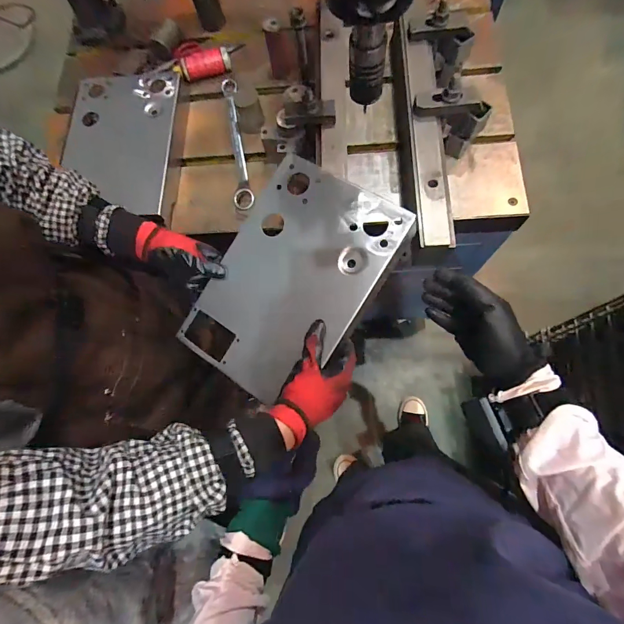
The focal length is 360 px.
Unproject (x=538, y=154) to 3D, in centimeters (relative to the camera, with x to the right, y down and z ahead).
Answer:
(99.3, -69.3, 159.1)

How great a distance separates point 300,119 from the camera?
0.57 metres

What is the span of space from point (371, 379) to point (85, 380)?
100.3cm

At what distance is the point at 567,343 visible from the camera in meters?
0.76

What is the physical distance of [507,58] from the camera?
1705 mm

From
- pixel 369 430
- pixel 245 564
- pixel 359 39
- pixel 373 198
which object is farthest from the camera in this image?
pixel 369 430

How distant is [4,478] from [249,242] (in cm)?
34.5

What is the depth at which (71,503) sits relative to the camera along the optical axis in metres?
0.29

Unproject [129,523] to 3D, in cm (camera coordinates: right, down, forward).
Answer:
(-16.0, 18.7, 31.9)

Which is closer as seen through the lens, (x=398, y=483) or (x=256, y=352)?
(x=398, y=483)

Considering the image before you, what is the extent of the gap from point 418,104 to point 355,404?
99.4 centimetres

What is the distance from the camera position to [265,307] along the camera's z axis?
48.8 centimetres

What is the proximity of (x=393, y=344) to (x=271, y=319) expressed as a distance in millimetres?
895

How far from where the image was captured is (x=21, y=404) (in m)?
0.37

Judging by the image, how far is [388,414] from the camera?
1.31 meters

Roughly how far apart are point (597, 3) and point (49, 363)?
2242 millimetres

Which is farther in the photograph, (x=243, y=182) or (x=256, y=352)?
(x=243, y=182)

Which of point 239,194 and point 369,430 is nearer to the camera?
point 239,194

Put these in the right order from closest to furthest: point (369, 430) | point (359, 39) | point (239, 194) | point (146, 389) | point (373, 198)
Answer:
point (359, 39)
point (373, 198)
point (146, 389)
point (239, 194)
point (369, 430)

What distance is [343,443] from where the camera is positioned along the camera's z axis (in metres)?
1.26

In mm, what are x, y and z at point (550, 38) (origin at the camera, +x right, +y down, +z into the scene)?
(1023, -1175, 1555)

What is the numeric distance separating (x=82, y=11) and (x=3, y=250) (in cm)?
68.9

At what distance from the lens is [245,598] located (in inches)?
14.68
